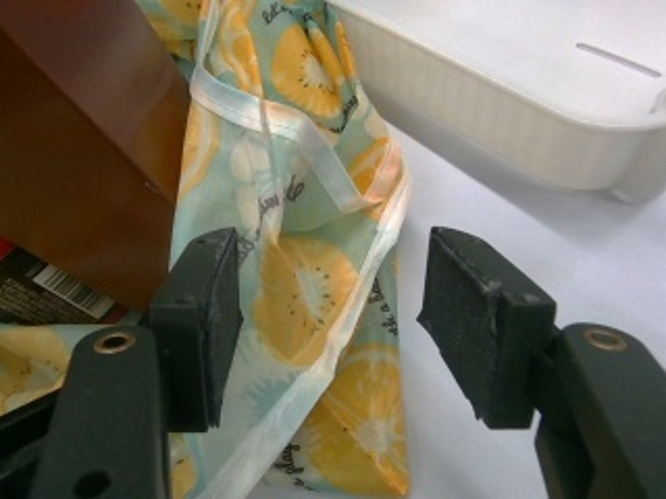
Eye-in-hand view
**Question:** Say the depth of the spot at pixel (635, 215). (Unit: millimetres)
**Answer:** about 161 mm

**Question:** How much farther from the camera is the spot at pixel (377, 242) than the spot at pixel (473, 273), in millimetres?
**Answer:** about 54 mm

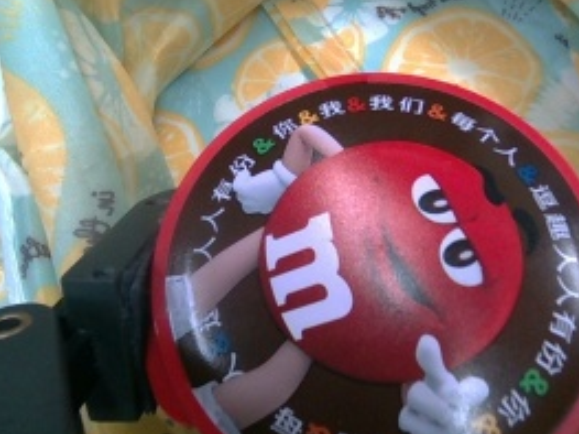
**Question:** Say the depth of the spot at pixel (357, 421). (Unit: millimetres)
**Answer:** about 61 mm

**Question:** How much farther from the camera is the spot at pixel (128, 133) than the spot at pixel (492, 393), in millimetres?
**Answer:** about 69 mm

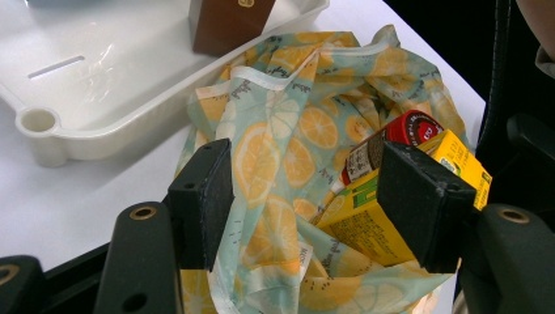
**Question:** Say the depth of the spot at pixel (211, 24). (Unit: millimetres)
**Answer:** about 223 mm

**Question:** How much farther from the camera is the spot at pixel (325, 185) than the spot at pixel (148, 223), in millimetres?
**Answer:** about 178 mm

